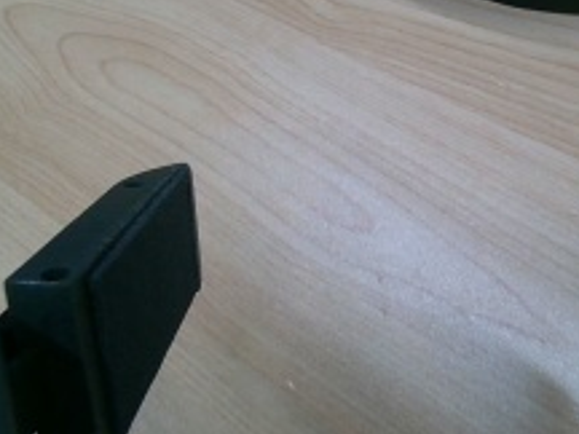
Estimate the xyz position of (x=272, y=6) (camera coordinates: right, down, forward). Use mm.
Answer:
(-5, -70, 193)

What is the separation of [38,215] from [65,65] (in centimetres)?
5.6

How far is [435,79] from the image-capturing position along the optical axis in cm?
16.5

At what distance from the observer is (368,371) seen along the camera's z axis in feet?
0.401

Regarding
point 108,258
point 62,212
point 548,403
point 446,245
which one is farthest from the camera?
point 62,212

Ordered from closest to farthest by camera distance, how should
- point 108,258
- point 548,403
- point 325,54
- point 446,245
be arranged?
point 108,258 → point 548,403 → point 446,245 → point 325,54

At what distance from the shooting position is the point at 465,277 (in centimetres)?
13.0

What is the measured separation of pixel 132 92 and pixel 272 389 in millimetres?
100

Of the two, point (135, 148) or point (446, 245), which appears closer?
point (446, 245)

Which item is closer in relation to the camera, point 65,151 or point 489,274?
point 489,274

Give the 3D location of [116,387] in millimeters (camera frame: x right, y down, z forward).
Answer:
(-20, 20, 73)

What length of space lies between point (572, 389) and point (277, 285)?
0.218 ft

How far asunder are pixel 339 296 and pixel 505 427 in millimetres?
44

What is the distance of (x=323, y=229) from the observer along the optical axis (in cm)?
14.3

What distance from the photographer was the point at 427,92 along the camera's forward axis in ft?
0.535

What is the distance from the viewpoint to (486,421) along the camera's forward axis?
113 mm

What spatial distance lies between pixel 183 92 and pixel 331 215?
0.207ft

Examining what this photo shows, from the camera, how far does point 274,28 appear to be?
0.186m

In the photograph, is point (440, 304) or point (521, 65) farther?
point (521, 65)

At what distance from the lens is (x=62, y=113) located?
17.6 cm

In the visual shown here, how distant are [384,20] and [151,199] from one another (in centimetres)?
12.5

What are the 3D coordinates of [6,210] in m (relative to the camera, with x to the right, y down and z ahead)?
(-0.071, -0.002, 0.159)

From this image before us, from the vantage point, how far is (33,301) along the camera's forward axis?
2.66 inches
